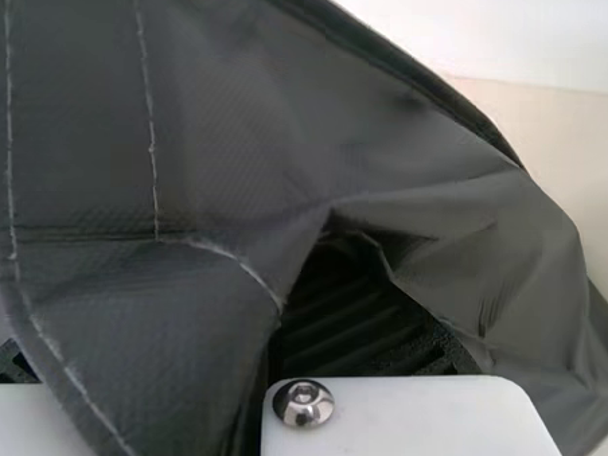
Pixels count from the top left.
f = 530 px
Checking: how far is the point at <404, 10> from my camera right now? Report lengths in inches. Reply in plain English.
The point at <404, 10> appears at a camera distance of 16.5 inches.
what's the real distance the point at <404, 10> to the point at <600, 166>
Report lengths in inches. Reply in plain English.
The segment joining the point at <404, 10> and the point at <600, 166> has a length of 7.5 inches.
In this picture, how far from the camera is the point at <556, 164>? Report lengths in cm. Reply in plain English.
Along the camera's viewing axis, the point at <556, 164> is 41.1 centimetres out.
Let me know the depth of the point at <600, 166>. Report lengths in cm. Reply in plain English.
The point at <600, 166> lies at roughly 39.2 centimetres from the camera.
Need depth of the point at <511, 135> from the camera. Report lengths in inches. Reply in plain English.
The distance between the lens and the point at <511, 135> is 17.3 inches.
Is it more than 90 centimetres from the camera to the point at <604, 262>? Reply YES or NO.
NO.
